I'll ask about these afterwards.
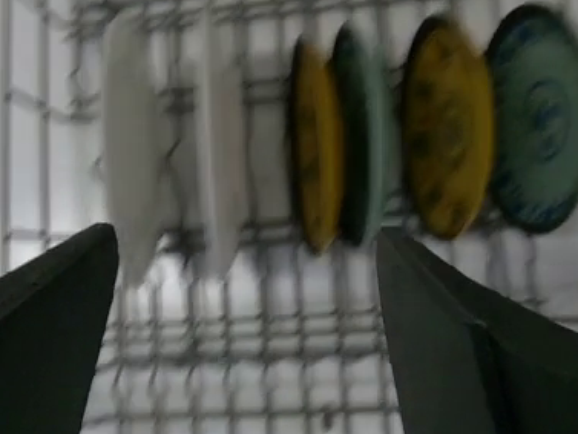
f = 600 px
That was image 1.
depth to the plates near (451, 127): 37.9cm.
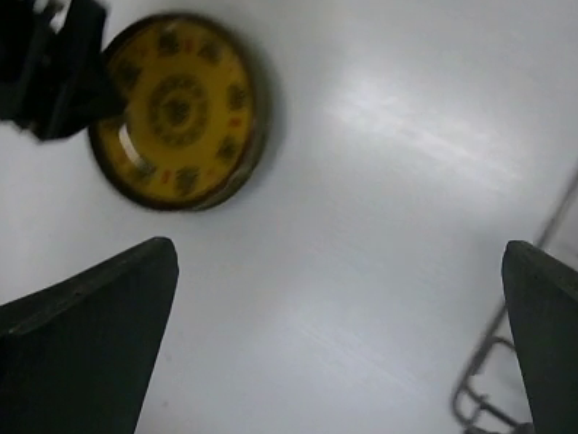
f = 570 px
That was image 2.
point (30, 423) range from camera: 9.3cm.
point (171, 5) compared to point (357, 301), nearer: Point (357, 301).
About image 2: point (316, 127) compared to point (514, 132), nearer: Point (514, 132).
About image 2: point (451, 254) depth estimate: 37.4cm.
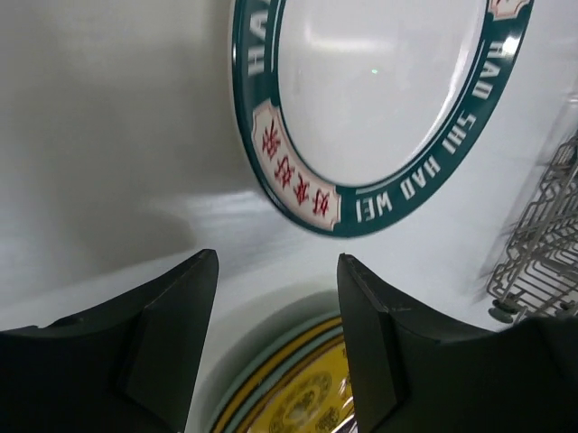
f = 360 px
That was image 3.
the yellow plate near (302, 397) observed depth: 23.8cm.
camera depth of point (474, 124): 21.3cm.
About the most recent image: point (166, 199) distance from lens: 13.4cm.
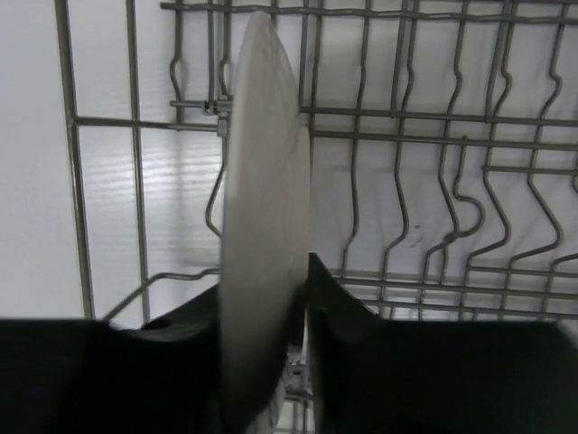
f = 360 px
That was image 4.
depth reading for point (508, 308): 25.3cm.
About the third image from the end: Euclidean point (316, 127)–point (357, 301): 12.9cm.
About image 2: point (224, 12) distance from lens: 44.6cm.
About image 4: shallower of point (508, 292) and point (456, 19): Point (456, 19).
